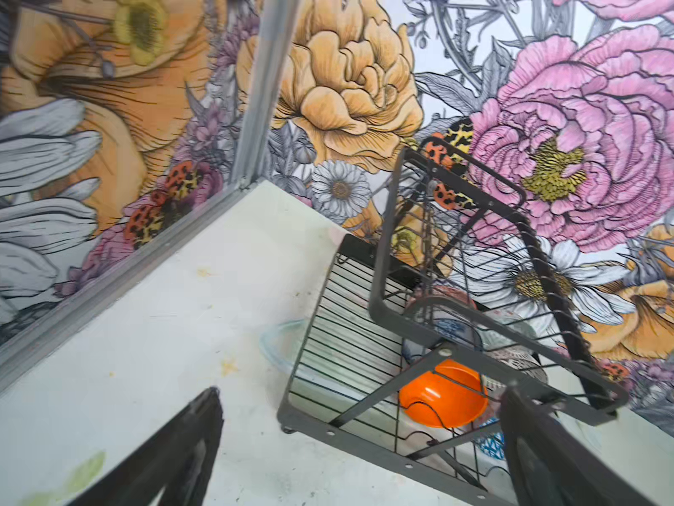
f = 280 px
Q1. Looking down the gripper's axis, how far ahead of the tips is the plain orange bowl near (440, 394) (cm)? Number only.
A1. 20.3

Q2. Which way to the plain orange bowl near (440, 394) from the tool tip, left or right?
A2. right

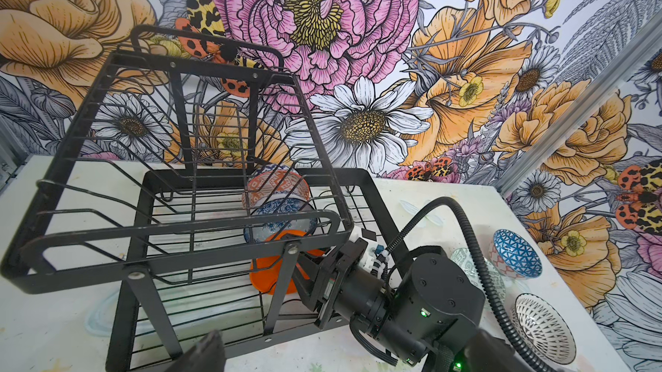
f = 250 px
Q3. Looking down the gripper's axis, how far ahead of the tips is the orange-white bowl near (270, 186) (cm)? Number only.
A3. 31.0

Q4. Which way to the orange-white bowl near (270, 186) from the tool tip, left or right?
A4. left

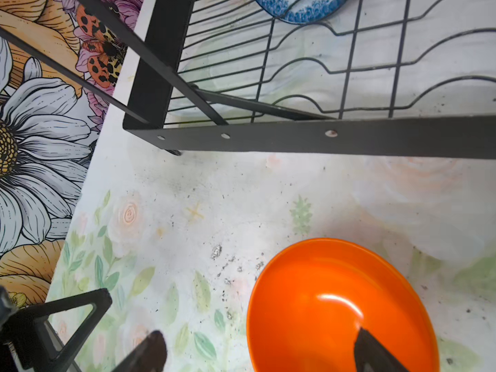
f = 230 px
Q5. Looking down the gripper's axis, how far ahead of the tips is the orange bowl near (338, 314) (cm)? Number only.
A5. 6.7

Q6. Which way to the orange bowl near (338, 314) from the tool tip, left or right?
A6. right

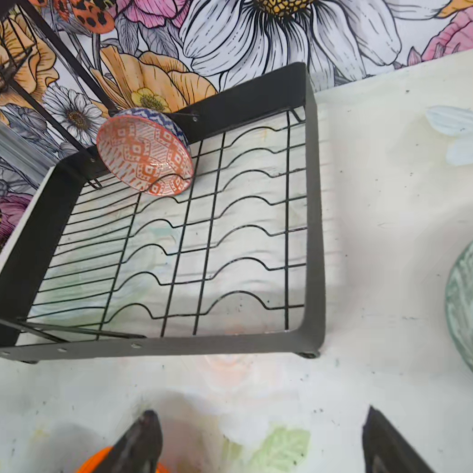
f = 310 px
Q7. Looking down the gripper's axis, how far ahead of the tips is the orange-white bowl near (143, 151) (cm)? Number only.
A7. 32.3

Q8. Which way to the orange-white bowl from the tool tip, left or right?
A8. left

